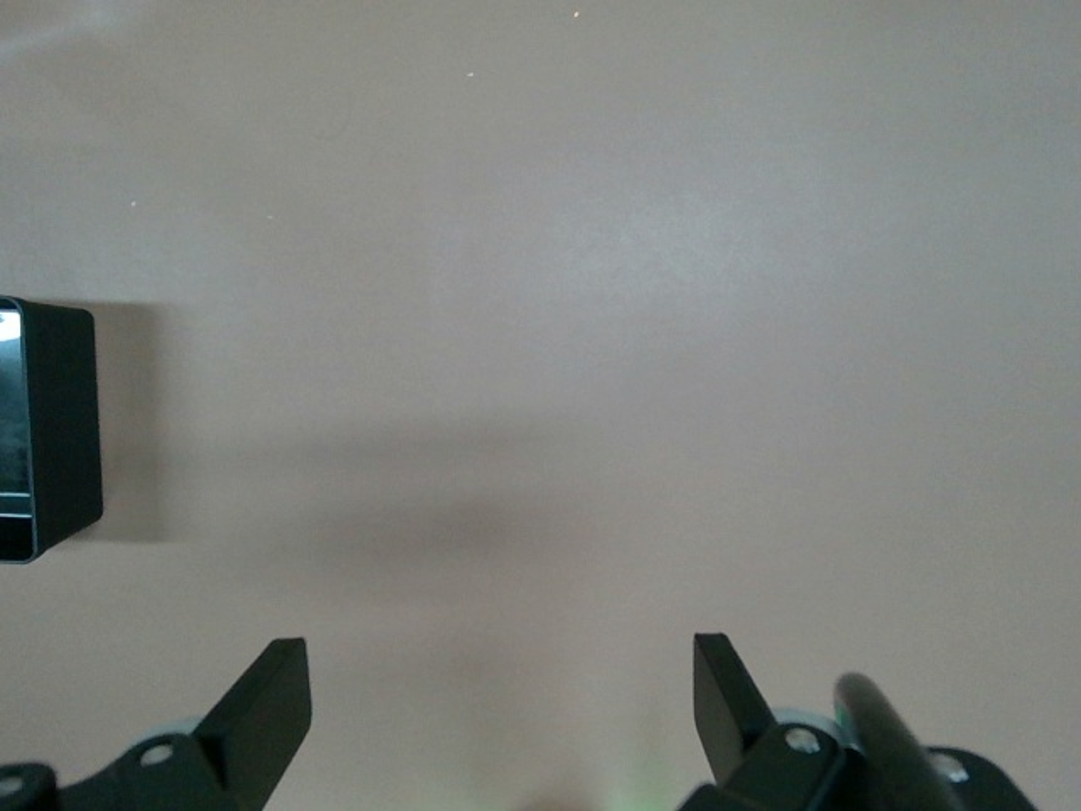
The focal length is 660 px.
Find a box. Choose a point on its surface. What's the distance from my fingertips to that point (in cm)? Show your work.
Where the fingertips would meet: pixel (501, 646), depth ≈ 16.4 cm
Box: pixel (48, 423), depth ≈ 58.1 cm
Forward = object depth - fingertip depth = 58.1 - 16.4 = 41.7 cm
Right of the fingertips ≈ -43.5 cm
Down from the fingertips ≈ -4.6 cm
Distance = √(forward² + right² + down²) = √(41.7² + (-43.5)² + (-4.6)²) = 60.4 cm
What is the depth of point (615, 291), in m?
0.637
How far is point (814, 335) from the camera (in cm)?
63.7
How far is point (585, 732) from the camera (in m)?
0.695
